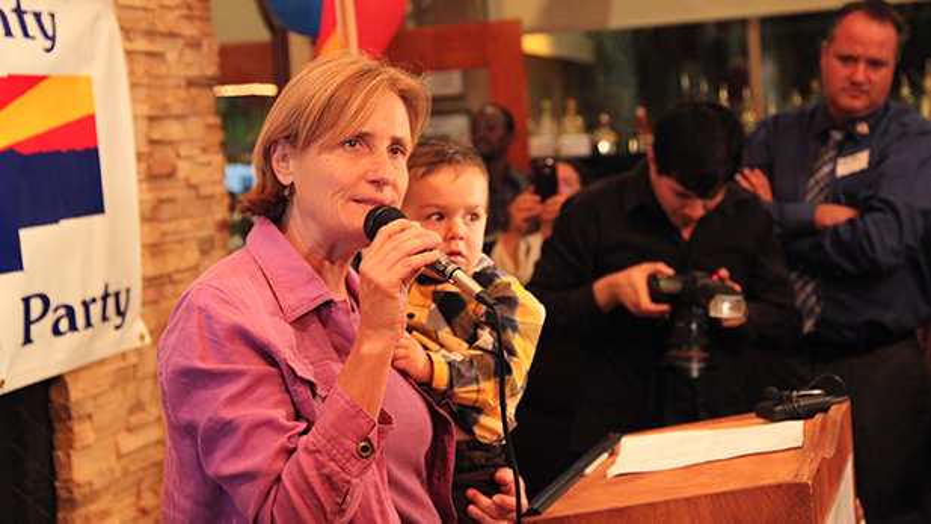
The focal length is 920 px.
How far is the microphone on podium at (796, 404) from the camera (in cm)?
208.2
